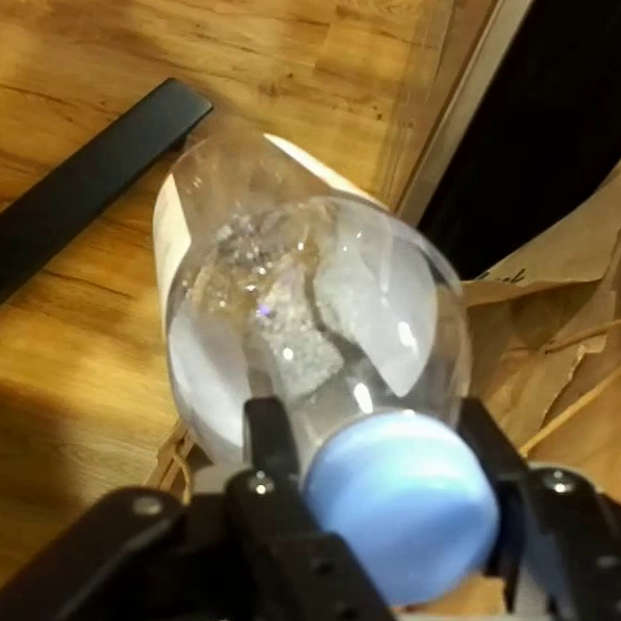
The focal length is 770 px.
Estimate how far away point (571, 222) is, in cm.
45.6
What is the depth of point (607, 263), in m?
0.373
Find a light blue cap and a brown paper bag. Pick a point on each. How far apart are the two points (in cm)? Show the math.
Light blue cap: at (402, 512), depth ≈ 13.4 cm
Brown paper bag: at (567, 259), depth ≈ 42.6 cm
Gap across the image ≈ 18.0 cm
Depth gap = 42.6 − 13.4 = 29.2 cm
Distance = √(gap across the image² + depth gap²) = √(18.0² + 29.2²) = 34.3 cm
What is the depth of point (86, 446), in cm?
91.3
